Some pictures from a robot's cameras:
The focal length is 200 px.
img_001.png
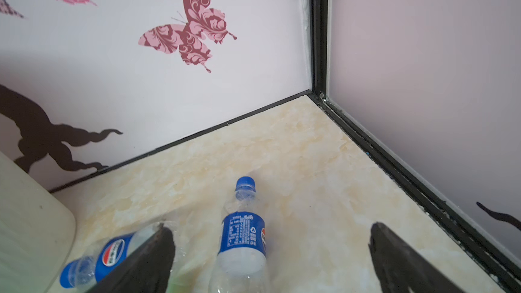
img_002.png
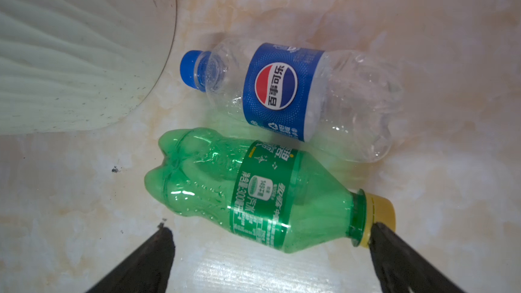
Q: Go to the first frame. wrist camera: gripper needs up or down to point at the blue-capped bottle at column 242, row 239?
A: Down
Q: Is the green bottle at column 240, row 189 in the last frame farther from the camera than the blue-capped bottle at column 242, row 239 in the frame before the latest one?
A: No
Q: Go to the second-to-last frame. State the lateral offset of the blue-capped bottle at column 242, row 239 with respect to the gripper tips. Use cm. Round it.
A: 3 cm left
